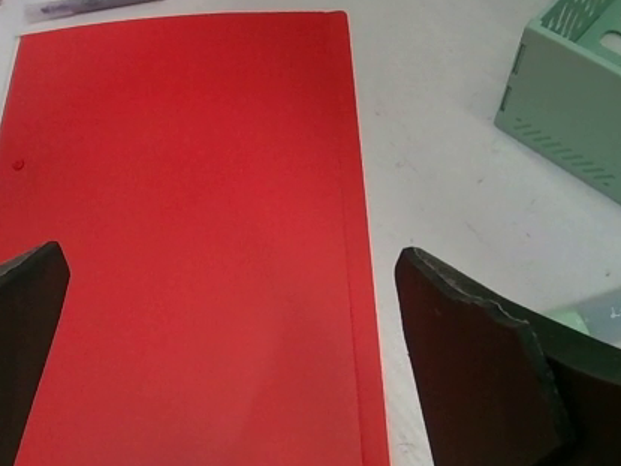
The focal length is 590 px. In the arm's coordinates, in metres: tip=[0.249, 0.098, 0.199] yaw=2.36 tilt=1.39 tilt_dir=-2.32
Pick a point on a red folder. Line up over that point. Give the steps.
Red folder: pixel (183, 150)
Spot straight below the gripper: (295, 389)
Error right in the image ≈ -0.069 m
Error up in the image ≈ 0.148 m
Image right, in the arm's axes = (cos(yaw), sin(yaw)) = (cos(2.36), sin(2.36)) = (-0.710, 0.704)
Image up, in the arm's axes = (-sin(yaw), cos(yaw)) = (-0.704, -0.710)
Move = error right * image right + error up * image up = -0.069 * (-0.710, 0.704) + 0.148 * (-0.704, -0.710) = (-0.055, -0.154) m
Target = tip + move = (0.249, 0.098) + (-0.055, -0.154) = (0.194, -0.056) m
Length of the move = sqrt((-0.055)^2 + (-0.154)^2) = 0.164 m
Lined up before the move (within 0.02 m)? 0.164 >= 0.02, so no
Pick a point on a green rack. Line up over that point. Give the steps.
Green rack: pixel (618, 90)
Spot straight below the gripper: (295, 389)
Error right in the image ≈ 0.159 m
Error up in the image ≈ 0.114 m
Image right, in the arm's axes = (cos(yaw), sin(yaw)) = (cos(2.36), sin(2.36)) = (-0.710, 0.704)
Image up, in the arm's axes = (-sin(yaw), cos(yaw)) = (-0.704, -0.710)
Move = error right * image right + error up * image up = 0.159 * (-0.710, 0.704) + 0.114 * (-0.704, -0.710) = (-0.193, 0.031) m
Target = tip + move = (0.249, 0.098) + (-0.193, 0.031) = (0.056, 0.129) m
Length of the move = sqrt((-0.193)^2 + 0.031^2) = 0.195 m
Lined up before the move (within 0.02 m)? 0.195 >= 0.02, so no
